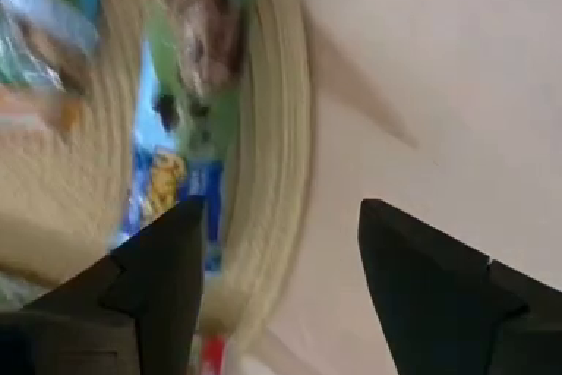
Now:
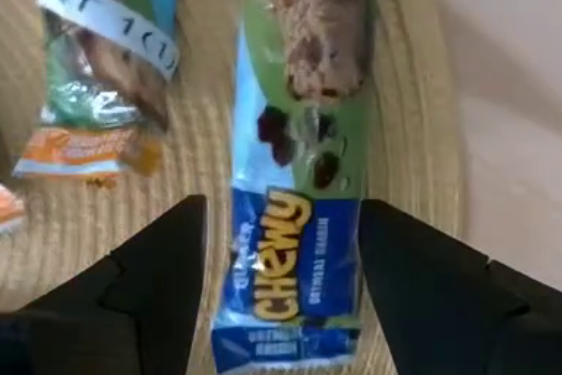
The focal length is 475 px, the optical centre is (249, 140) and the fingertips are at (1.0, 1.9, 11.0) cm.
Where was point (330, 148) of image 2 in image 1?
[204, 123]
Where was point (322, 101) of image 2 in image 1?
[201, 87]
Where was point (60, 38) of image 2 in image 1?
[1, 16]
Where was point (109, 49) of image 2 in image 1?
[40, 28]
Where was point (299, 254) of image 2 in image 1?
[175, 197]
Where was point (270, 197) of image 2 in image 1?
[156, 152]
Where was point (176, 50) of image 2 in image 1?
[96, 32]
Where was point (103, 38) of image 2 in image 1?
[35, 20]
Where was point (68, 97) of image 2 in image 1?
[5, 62]
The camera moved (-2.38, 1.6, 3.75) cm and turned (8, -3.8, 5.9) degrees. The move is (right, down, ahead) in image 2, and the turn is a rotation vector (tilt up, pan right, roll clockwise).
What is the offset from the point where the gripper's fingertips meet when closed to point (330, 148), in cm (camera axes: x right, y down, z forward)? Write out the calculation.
In image 1: (204, 123)
Lens distortion: small
Corrected for the turn = (204, 123) rotated by (-8, 3.8, -5.9) degrees = (237, 192)
Shift in x = 237 - 330 = -93 px
Pixels from centre = 237 - 249 = -12 px
Depth = (focal length * move right - pixels from centre * move ahead) / shift = (475 * (-2.38) - (-12) * 3.75) / (-93) = (-1130.5 - (-45)) / (-93) = -1085.5 / (-93) = 11.7 cm
Right of the camera = (x - centre x) * depth / focal length = (330 - 249) * 11.7 / 475 = 2.0 cm
Down from the camera = (y - centre y) * depth / focal length = (148 - 140) * 11.7 / 475 = 0.2 cm
Offset = (right, down, depth) - fingertips = (2.0, 0.2, 11.7) - (1.0, 1.9, 11.0) = (1.0, -1.7, 0.7) cm
Is that point where the fingertips would close? maybe
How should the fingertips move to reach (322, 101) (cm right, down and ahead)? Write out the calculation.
In image 1: (201, 87)
Lens distortion: small
Corrected for the turn = (201, 87) rotated by (-8, 3.8, -5.9) degrees = (231, 157)
Shift in x = 231 - 322 = -91 px
Pixels from centre = 231 - 249 = -18 px
Depth = (focal length * move right - pixels from centre * move ahead) / shift = (475 * (-2.38) - (-18) * 3.75) / (-91) = (-1130.5 - (-67.5)) / (-91) = -1063 / (-91) = 11.7 cm
Right of the camera = (x - centre x) * depth / focal length = (322 - 249) * 11.7 / 475 = 1.8 cm
Down from the camera = (y - centre y) * depth / focal length = (101 - 140) * 11.7 / 475 = -1.0 cm
Offset = (right, down, depth) - fingertips = (1.8, -1.0, 11.7) - (1.0, 1.9, 11.0) = (0.8, -2.9, 0.7) cm
Is that point where the fingertips would close? no
